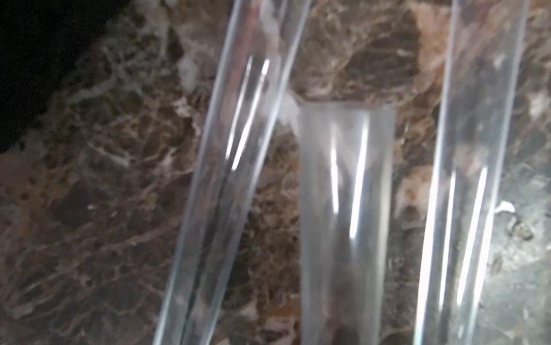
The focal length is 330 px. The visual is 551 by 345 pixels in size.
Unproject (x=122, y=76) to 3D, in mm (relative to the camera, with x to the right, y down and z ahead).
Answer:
(-36, -22, 89)

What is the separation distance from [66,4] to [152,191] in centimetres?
4.1

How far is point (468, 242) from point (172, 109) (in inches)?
3.25

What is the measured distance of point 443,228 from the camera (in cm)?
8.0

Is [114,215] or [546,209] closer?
[546,209]

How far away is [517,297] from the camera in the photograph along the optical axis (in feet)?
0.26

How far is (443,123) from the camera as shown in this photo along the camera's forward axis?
7.6 centimetres

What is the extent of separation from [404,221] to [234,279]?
0.05 metres

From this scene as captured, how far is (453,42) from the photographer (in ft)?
0.24

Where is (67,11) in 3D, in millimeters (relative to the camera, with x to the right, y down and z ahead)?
(-41, -30, 76)

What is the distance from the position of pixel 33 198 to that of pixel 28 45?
0.134 feet

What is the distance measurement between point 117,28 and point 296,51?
43 millimetres

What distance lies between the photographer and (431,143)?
3.05 inches

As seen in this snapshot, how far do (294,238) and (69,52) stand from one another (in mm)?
67

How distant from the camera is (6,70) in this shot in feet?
0.25

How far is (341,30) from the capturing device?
3.05 inches

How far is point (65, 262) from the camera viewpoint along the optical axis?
10.1 centimetres

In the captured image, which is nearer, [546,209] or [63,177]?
[546,209]

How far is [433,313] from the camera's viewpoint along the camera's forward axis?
0.277 ft

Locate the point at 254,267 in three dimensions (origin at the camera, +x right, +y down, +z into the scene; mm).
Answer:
(-5, 24, 91)
